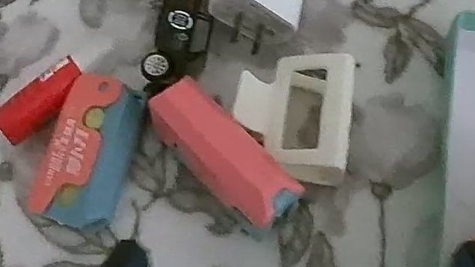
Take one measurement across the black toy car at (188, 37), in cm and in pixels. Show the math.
True span ≈ 2.6 cm
Endpoints: (154, 30), (210, 42)
Span in the image = √((210 − 154)² + (42 − 30)²) = 57 px
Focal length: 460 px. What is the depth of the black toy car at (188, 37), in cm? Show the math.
Distance = focal length × true span / span in the image = 460 × 2.6 / 57 = 21.0 cm
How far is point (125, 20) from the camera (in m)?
0.234
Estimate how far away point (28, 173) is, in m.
0.202
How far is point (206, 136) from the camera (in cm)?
16.7
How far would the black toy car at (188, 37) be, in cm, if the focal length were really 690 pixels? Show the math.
Distance = focal length × true span / span in the image = 690 × 2.6 / 57 = 31.5 cm
